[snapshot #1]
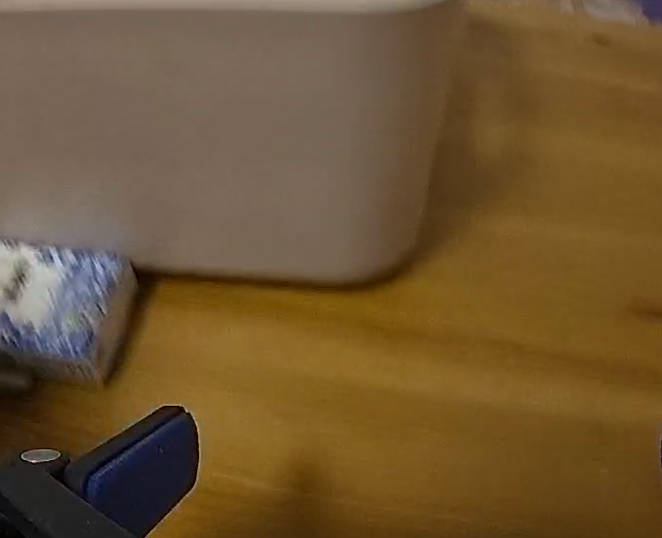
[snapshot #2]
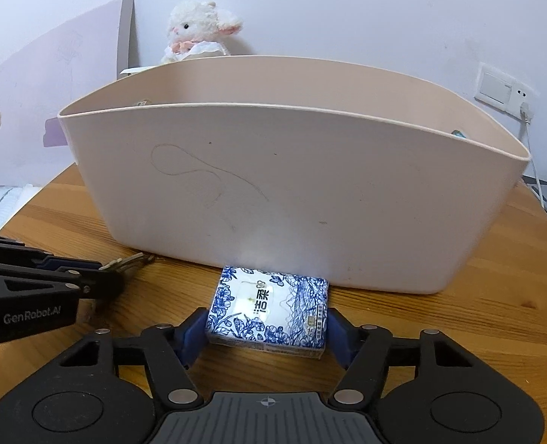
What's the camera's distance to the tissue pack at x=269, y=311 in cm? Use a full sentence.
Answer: The camera's distance to the tissue pack at x=269, y=311 comes out to 14.0 cm.
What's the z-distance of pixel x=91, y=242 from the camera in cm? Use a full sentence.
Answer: As far as I can tell, pixel x=91, y=242 is 20.9 cm from the camera.
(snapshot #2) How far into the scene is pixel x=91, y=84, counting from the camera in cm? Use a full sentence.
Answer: The z-distance from the camera to pixel x=91, y=84 is 52.4 cm.
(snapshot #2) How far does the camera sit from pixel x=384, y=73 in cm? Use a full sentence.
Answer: From where the picture was taken, pixel x=384, y=73 is about 24.0 cm away.
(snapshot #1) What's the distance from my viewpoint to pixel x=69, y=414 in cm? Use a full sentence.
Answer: From the lens, pixel x=69, y=414 is about 22.6 cm away.
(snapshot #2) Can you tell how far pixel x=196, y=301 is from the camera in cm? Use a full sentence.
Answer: The z-distance from the camera to pixel x=196, y=301 is 16.8 cm.
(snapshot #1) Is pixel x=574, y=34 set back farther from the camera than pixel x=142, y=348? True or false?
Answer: true
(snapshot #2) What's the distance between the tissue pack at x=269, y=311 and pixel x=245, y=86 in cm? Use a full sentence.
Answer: Measured point to point, the tissue pack at x=269, y=311 and pixel x=245, y=86 are 23.6 cm apart.
